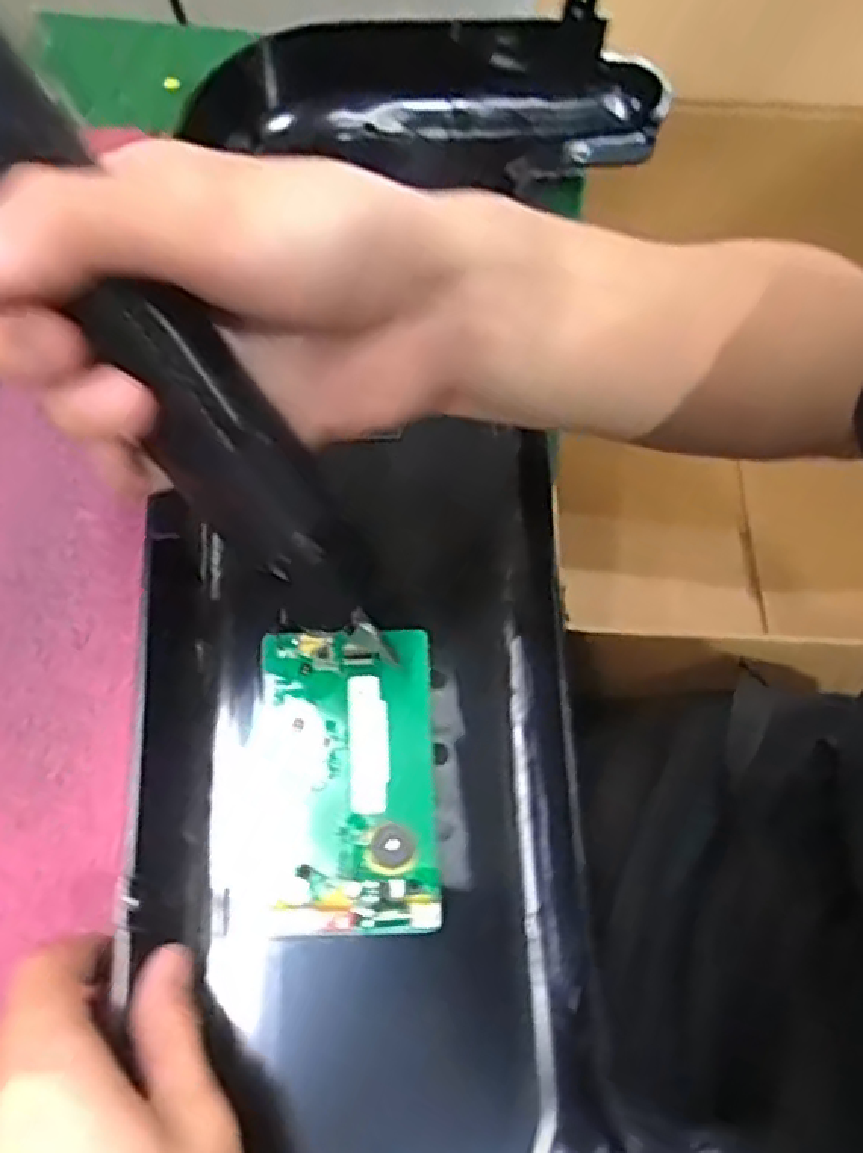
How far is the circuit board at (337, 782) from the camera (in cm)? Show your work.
Edge pixels: (337, 633), (337, 934)
Real size ≈ 10.5 cm
Size in the image = 934 − 633 = 301 px
Focal length ≈ 860 px
Distance from the camera = focal length × real size / size in the image = 860 × 10.5 / 301 = 30.0 cm
